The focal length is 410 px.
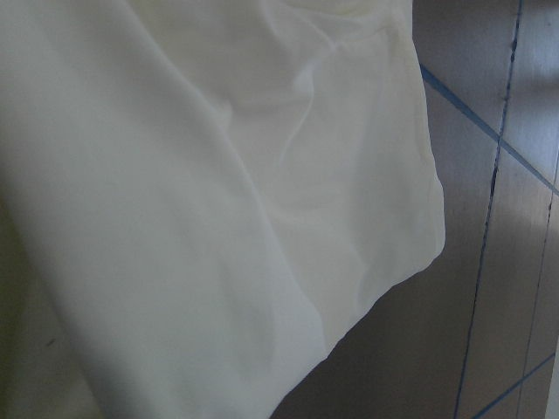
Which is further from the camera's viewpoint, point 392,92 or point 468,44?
point 468,44

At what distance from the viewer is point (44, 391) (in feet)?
0.498

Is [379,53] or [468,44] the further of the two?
[468,44]

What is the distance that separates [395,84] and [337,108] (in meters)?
0.075

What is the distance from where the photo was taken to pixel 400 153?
0.326 metres

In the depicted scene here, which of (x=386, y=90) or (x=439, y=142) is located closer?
(x=386, y=90)

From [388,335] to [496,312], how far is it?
0.339m

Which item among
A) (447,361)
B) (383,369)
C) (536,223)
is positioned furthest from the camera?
(536,223)

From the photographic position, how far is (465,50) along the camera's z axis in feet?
1.374

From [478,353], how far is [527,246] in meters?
0.261

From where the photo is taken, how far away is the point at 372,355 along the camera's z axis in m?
0.338

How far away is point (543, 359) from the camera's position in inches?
36.75

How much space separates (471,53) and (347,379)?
1.157 ft

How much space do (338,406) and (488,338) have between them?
380 millimetres

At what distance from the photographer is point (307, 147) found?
246 mm

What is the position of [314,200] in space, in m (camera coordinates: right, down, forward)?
(0.021, -0.007, 0.255)

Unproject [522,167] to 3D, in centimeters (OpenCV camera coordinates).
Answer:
(37.5, -6.9, 62.6)

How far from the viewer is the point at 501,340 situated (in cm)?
64.0

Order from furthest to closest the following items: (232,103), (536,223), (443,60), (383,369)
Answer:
(536,223), (443,60), (383,369), (232,103)

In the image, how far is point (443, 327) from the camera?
0.451 meters

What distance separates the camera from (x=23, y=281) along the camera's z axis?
14.3 cm

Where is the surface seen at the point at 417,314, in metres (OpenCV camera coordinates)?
(0.133, 0.100, 0.394)

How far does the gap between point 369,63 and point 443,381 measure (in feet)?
1.232
